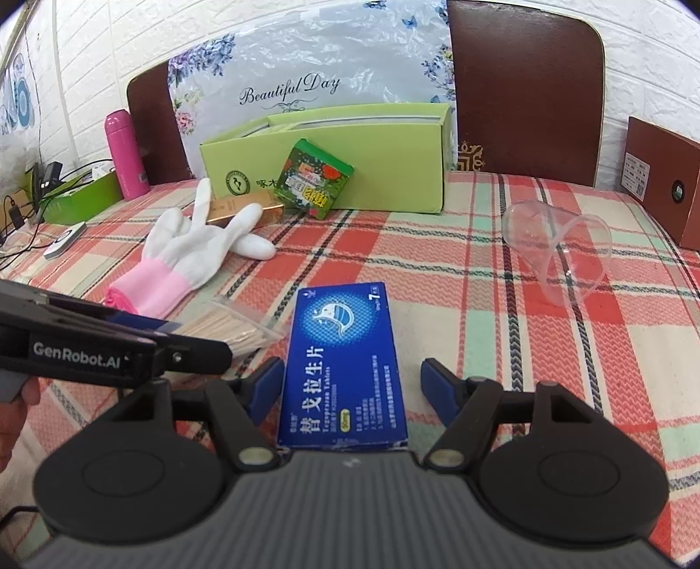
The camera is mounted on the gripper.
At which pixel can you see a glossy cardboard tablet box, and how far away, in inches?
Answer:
column 346, row 363, 5.6 in
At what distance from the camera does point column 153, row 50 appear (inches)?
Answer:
16.7 in.
